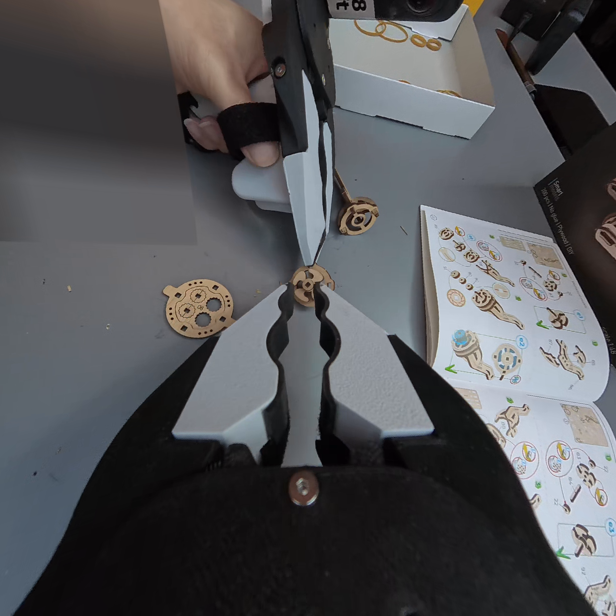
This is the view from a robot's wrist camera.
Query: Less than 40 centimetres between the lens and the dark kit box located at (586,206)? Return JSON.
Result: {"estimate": true}
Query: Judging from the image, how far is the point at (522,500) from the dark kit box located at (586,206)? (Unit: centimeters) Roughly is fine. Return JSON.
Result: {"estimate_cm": 30}
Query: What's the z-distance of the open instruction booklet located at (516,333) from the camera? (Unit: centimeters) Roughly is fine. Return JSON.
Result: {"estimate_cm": 19}
